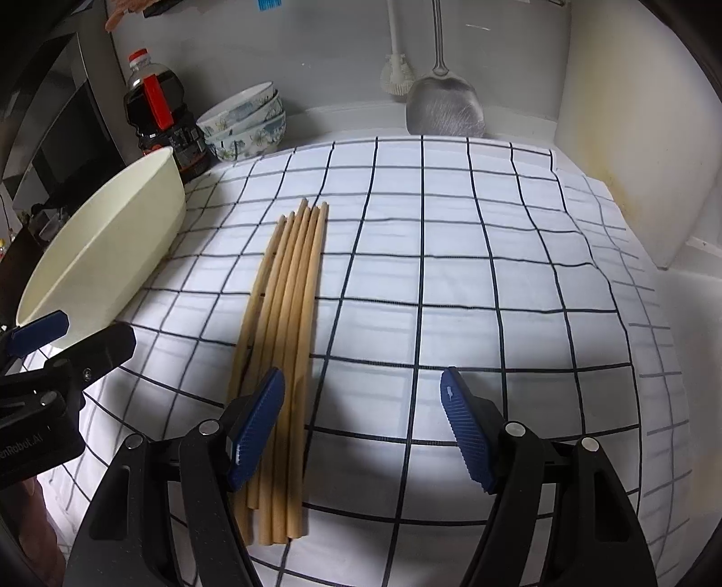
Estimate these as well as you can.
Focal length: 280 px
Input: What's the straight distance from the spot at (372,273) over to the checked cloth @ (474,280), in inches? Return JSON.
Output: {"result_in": 2.6}
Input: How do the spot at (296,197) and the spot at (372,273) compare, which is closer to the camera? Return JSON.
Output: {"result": "spot at (372,273)"}
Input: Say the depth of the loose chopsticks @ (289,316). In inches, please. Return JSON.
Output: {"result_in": 6.4}
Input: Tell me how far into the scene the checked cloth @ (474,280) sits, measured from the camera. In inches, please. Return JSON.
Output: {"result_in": 6.5}
